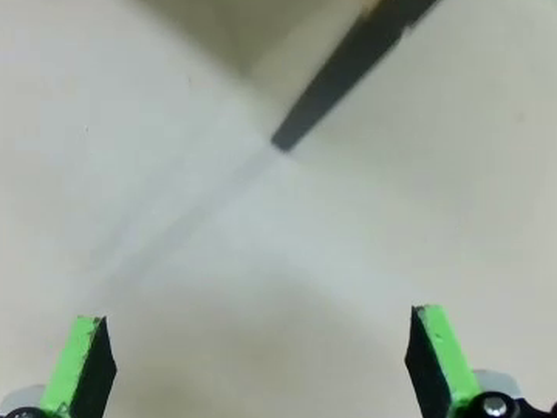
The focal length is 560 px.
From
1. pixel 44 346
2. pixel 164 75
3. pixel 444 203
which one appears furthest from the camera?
pixel 444 203

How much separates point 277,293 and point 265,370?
0.040m

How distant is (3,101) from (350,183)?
0.617 ft

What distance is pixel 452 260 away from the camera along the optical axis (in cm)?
30.0

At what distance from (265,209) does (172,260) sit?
0.175 feet

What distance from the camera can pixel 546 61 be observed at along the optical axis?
32.6 cm

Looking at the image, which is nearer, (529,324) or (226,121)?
(226,121)

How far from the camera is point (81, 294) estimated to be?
0.858 feet

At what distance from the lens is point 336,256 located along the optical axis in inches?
11.33

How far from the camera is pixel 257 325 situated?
0.908 feet

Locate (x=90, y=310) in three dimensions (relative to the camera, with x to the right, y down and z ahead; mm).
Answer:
(-92, 51, 262)

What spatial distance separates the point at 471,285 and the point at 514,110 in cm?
10.9

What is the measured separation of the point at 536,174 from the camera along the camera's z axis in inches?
12.42

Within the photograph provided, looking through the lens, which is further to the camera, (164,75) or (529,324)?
(529,324)

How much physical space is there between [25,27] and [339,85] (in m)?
0.187

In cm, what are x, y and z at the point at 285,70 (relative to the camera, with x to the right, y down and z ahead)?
(0.4, -7.4, 29.1)

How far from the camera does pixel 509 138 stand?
1.030 feet

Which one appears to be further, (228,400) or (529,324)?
(529,324)

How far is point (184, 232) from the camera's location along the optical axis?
0.274m

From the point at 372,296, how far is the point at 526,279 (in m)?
0.100

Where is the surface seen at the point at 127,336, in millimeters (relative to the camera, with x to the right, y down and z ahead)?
(-74, 64, 264)

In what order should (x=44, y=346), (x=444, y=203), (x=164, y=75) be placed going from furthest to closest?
(x=444, y=203) > (x=164, y=75) > (x=44, y=346)

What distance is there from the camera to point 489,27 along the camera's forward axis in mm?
319
